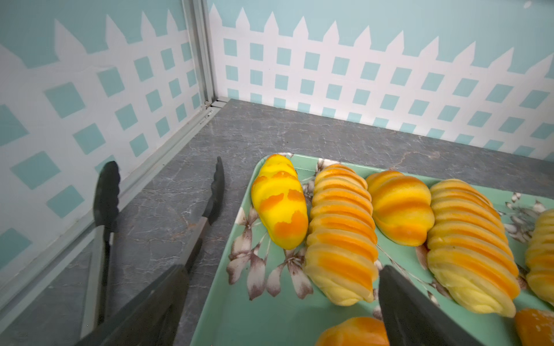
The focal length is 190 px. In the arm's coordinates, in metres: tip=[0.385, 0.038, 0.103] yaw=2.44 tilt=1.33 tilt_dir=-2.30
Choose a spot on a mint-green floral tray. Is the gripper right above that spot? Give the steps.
Mint-green floral tray: at (264, 306)
Spot straight below the gripper: (268, 330)
Gap right in the picture: about -0.004 m
Gap up in the picture: about 0.014 m
Picture right, in the arm's axes = (cos(yaw), sin(yaw)) = (cos(2.44), sin(2.44)) = (-0.764, 0.645)
Picture up, in the arm's axes = (-sin(yaw), cos(yaw)) = (-0.645, -0.764)
Move = gap right * picture right + gap up * picture up = -0.004 * (-0.764, 0.645) + 0.014 * (-0.645, -0.764) = (-0.006, -0.013) m
New position = tip + move = (0.385, 0.038) + (-0.006, -0.013) = (0.379, 0.025) m
Distance to move = sqrt((-0.006)^2 + (-0.013)^2) = 0.014 m
Lined up (within 0.02 m)? 0.014 < 0.02, so yes
